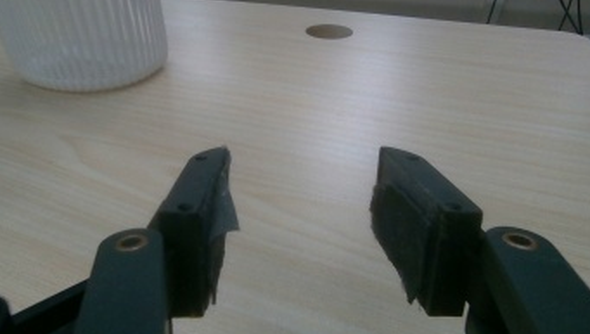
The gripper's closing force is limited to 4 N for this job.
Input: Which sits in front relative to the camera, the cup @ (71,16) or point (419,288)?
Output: point (419,288)
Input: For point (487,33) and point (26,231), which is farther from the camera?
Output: point (487,33)
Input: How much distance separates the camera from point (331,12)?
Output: 44.4 centimetres
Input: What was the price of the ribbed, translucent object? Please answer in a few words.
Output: The photo cannot show that.
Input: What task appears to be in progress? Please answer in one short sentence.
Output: The open gripper is positioned above the table, holding nothing, and the specific task is not clear.
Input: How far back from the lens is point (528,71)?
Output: 31.8 centimetres
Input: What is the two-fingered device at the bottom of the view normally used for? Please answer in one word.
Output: Grasping
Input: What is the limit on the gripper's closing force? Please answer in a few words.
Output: 4 N
